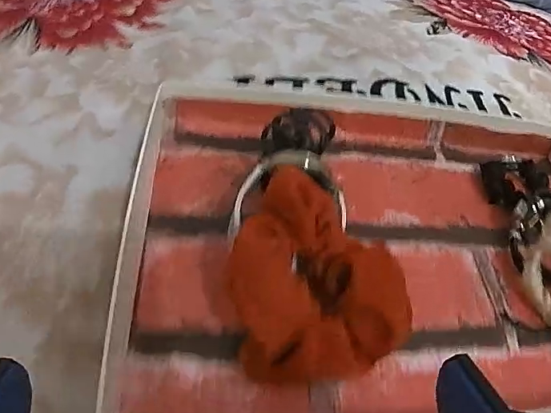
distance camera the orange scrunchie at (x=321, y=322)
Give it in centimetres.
20.6
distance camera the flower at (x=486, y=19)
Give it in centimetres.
58.0
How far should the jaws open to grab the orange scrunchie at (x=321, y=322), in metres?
0.071
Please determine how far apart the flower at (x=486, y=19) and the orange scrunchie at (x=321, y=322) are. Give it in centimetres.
58.8
